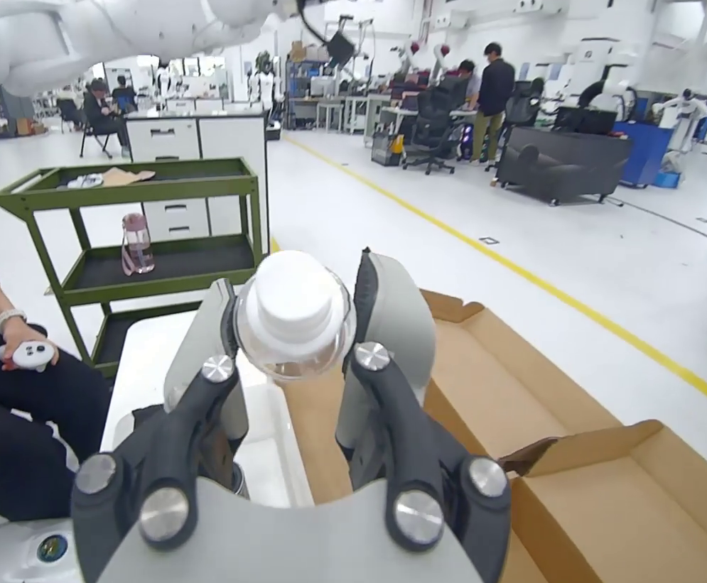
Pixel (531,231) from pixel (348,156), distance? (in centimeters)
262.4 centimeters.
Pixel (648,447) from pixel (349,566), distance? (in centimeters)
56.6 centimeters.
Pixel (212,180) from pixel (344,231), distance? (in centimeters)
152.5 centimeters.
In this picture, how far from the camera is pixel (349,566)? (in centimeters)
5.3 centimeters.
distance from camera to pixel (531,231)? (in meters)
2.520 meters.
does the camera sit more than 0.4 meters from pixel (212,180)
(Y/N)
Y.
